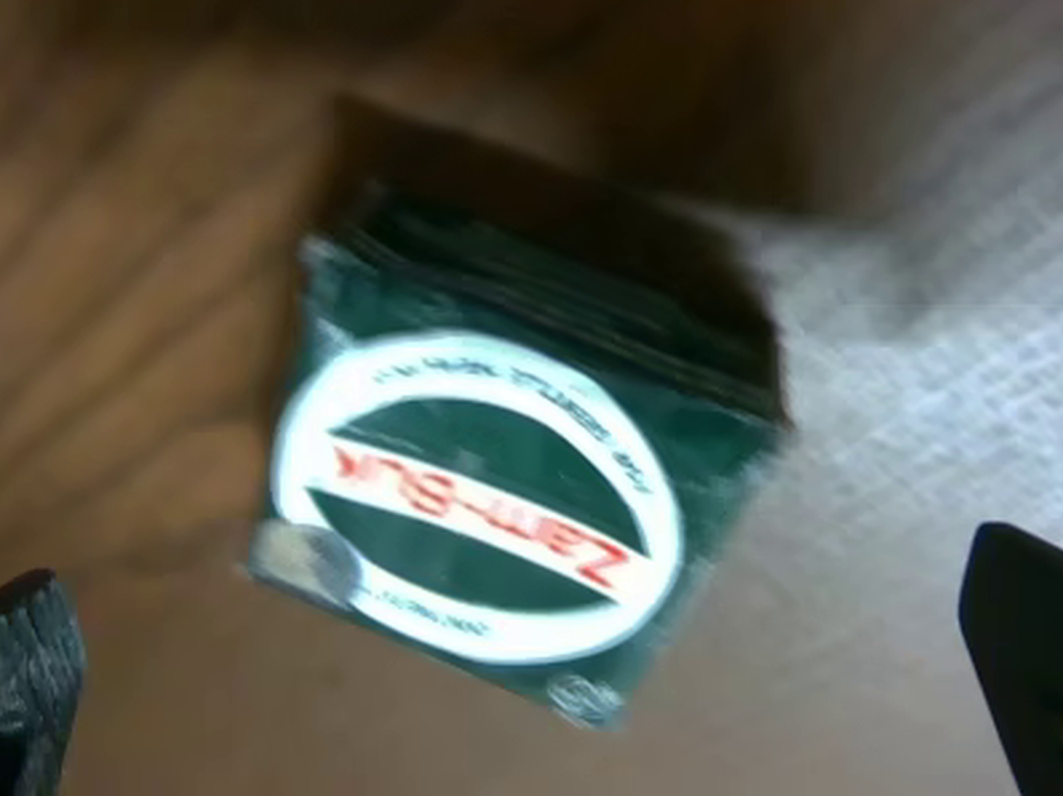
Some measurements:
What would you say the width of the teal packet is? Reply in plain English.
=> Close to 60 millimeters.
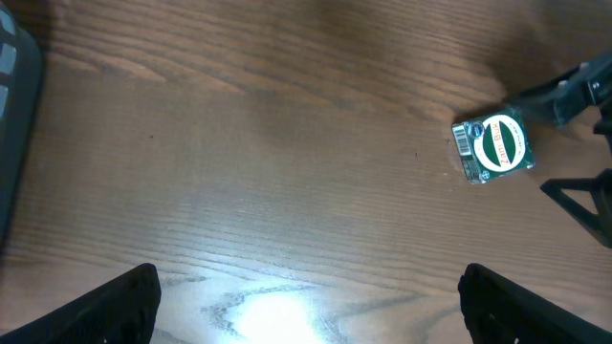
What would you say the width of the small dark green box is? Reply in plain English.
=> Close to 68 millimeters.
